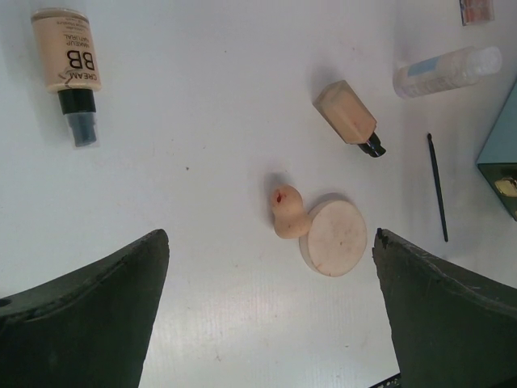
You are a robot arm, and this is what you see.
From the camera's view, the space between the BB cream tube and the round tan disc lies on which side of the BB cream tube, right or left? Return JSON.
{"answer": "right"}

With the camera turned upside down around its lens axis, which side of the BB cream tube would the beige sponge be on, left or right? Return JSON.
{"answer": "left"}

If the peach bottle at [348, 117] were slid straight up to the top edge of the photo, would it still be in the right half? Return JSON.
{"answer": "yes"}

Turn the image upside down: which of the peach bottle at [348, 117] or the beige sponge would now appear lower? Return JSON.
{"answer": "the peach bottle"}

To get farther from the round tan disc, which way should the gripper slide sideways in the camera's view, left or right? Return JSON.
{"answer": "left"}

With +z pointing forward from the camera, does the BB cream tube have the lesser z coordinate compared with the round tan disc? Return JSON.
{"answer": "yes"}

